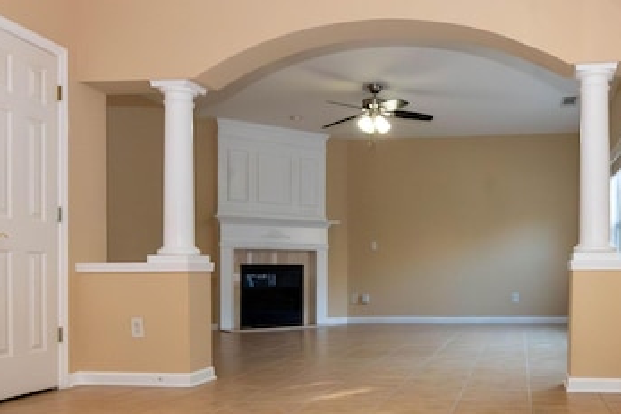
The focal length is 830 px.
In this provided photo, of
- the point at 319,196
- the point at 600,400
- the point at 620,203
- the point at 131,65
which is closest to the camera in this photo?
the point at 600,400

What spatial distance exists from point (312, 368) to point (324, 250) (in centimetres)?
532

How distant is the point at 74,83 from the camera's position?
5433 mm

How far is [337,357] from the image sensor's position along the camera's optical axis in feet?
23.7

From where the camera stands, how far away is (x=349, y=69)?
8.00 metres

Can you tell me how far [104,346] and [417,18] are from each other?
113 inches

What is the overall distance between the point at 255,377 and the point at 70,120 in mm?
2151

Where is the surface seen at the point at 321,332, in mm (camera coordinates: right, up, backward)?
(132, -1541, -10260)

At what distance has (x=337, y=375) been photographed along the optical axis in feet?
19.4

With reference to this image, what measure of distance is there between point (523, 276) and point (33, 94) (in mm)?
8514

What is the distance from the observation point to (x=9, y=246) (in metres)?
4.68

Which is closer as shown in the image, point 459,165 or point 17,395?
point 17,395

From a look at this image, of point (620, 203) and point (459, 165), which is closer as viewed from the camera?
point (620, 203)

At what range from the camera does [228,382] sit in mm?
5546

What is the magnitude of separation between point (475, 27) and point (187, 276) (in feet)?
7.73

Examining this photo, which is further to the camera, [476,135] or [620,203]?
[476,135]

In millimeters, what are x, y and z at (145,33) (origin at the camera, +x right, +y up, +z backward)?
(-1084, 1143, -5489)

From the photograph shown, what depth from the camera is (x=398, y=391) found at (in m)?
5.06

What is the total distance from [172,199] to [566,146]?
7.90m

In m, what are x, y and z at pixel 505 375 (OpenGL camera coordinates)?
(1.36, -1.17, -5.83)

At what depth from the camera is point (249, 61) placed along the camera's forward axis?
18.5ft

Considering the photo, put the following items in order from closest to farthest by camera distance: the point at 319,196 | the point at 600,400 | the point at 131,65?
the point at 600,400, the point at 131,65, the point at 319,196

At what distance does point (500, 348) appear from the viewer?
7875mm
